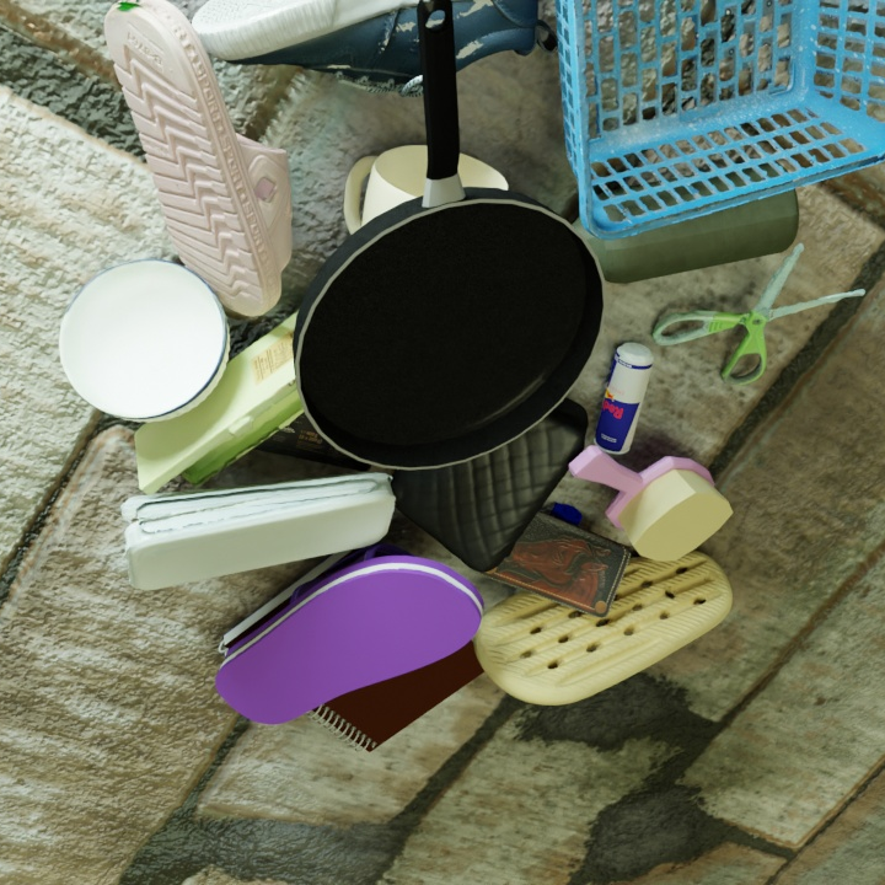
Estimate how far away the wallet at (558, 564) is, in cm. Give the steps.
Edges: (514, 544), (618, 585)
Real size ~ 10.0 cm
Size in the image = sqrt((618 - 514)**2 + (585 - 544)**2) = 112 px
Focal length ~ 1130 px
Distance = focal length * real size / size in the image = 1130 * 10.0 / 112 = 100.9 cm
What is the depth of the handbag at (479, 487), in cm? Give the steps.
Edges: (396, 508), (587, 429)
Real size ~ 17.2 cm
Size in the image = sqrt((587 - 396)**2 + (508 - 429)**2) = 207 px
Distance = focal length * real size / size in the image = 1130 * 17.2 / 207 = 93.9 cm
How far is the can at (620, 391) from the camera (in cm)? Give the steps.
Edges: (637, 342), (609, 454)
Real size ~ 9.8 cm
Size in the image = sqrt((637 - 609)**2 + (454 - 342)**2) = 115 px
Distance = focal length * real size / size in the image = 1130 * 9.8 / 115 = 96.3 cm
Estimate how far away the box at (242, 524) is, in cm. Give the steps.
Edges: (125, 545), (392, 517)
Real size ~ 20.8 cm
Size in the image = sqrt((392 - 125)**2 + (545 - 517)**2) = 268 px
Distance = focal length * real size / size in the image = 1130 * 20.8 / 268 = 87.7 cm
